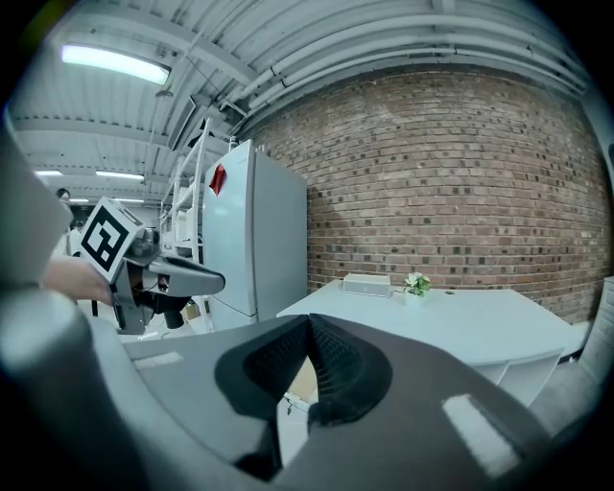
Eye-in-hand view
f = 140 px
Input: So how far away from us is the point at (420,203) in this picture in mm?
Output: 722
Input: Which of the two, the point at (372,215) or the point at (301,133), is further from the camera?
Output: point at (301,133)
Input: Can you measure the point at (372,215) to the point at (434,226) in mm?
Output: 380
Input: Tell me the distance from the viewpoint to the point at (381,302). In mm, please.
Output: 604
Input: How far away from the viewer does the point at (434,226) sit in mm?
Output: 689
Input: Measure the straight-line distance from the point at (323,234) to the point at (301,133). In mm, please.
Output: 948
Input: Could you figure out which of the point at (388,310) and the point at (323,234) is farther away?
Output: point at (323,234)
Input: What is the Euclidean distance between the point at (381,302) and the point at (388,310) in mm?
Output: 76
